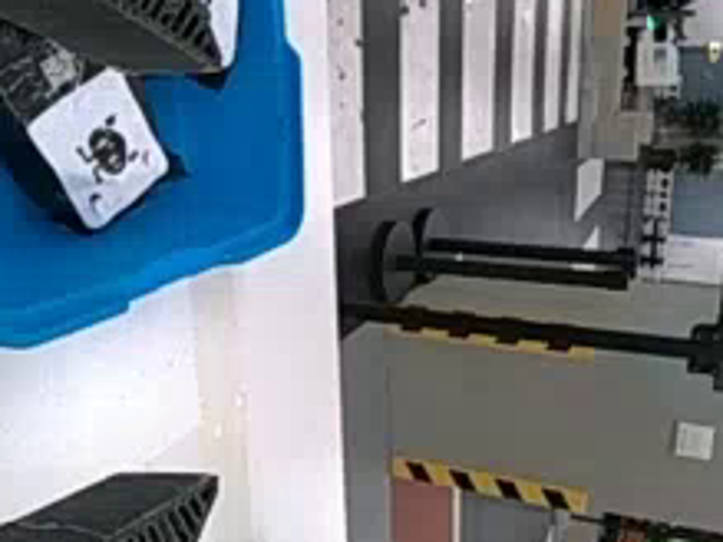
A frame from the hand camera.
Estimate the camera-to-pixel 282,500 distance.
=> 0.64 metres
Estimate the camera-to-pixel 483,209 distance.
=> 3.78 metres
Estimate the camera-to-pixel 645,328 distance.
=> 2.47 metres
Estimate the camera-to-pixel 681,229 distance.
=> 10.84 metres
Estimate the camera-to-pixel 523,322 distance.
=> 1.75 metres
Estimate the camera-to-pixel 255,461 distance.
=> 0.60 metres
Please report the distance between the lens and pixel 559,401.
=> 2.53 metres
